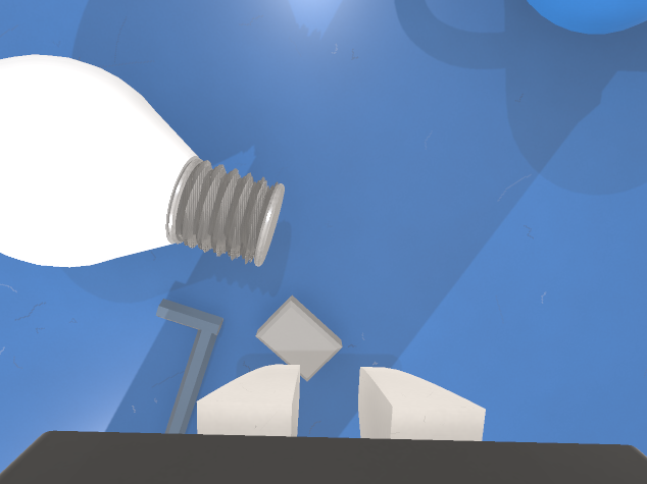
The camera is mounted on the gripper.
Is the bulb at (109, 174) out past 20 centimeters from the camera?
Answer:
No.
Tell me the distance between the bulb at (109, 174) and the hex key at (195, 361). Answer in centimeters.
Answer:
About 7.9 centimeters apart.
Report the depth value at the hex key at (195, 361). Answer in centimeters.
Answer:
14.2 centimeters or so.
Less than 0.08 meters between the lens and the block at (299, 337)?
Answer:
No.
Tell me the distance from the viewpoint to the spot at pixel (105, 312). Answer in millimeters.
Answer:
I'd say 145 millimeters.
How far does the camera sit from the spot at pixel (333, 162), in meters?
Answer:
Estimated at 0.138 meters.
